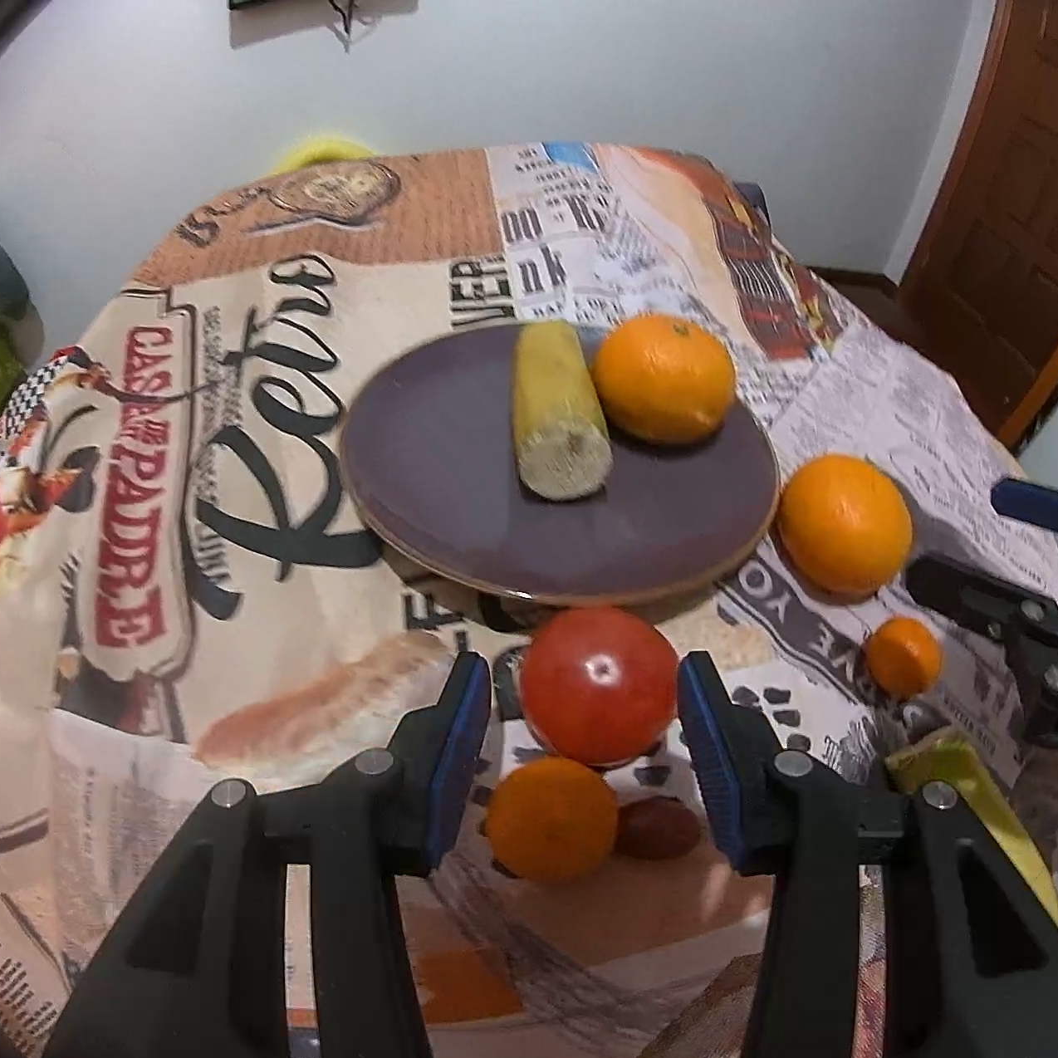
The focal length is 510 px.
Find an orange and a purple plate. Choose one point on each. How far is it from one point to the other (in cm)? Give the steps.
Orange: at (666, 380), depth ≈ 20.9 cm
Purple plate: at (426, 436), depth ≈ 22.1 cm
Gap in the image plane ≈ 10.8 cm
Depth gap = 22.1 - 20.9 = 1.2 cm
Distance = sqrt(gap in the image plane^2 + depth gap^2) = sqrt(10.8^2 + 1.2^2) = 10.9 cm
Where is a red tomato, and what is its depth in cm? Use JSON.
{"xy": [596, 673], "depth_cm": 13.3}
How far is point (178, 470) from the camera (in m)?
0.204
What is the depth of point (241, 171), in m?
0.727
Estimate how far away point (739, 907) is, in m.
0.123
